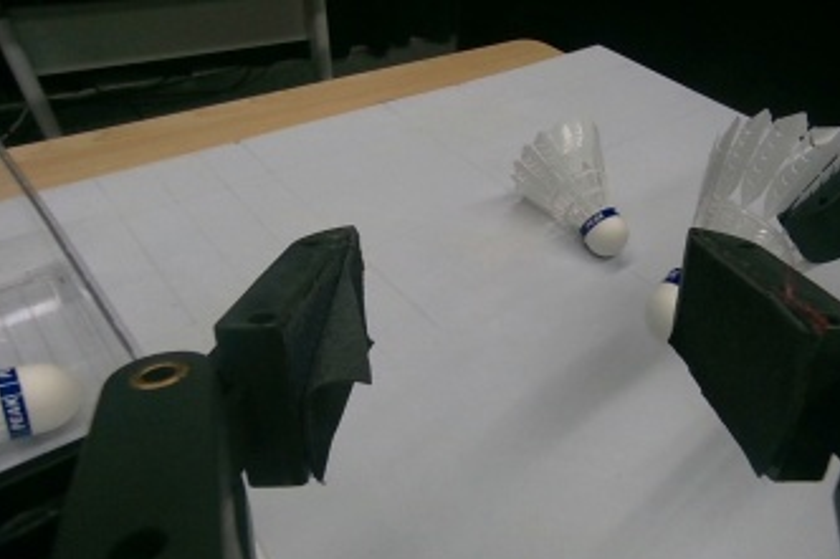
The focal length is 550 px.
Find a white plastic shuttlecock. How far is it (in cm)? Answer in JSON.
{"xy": [18, 405], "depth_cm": 19.0}
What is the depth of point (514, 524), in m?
0.21
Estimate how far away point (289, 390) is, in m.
0.08
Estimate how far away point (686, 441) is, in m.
0.24
